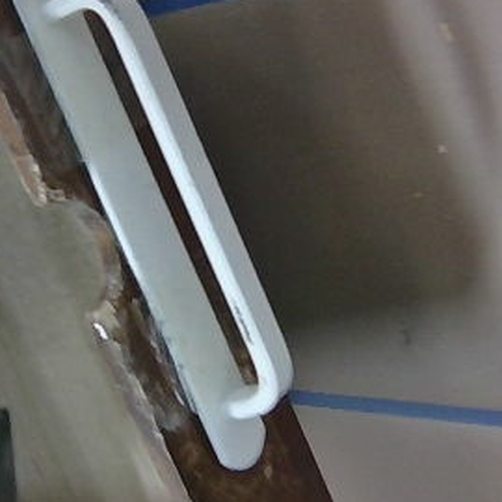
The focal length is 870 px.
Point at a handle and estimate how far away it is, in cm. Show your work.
Location: (229, 404)
Endpoints: (108, 218), (212, 173)
Apparent size = √((212 − 108)² + (218 − 173)²) = 113 px
True size ≈ 3.8 cm
Distance = focal length × true size / apparent size = 870 × 3.8 / 113 = 29.3 cm
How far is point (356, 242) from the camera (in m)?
0.45
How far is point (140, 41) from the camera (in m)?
0.28
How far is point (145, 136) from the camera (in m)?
0.31
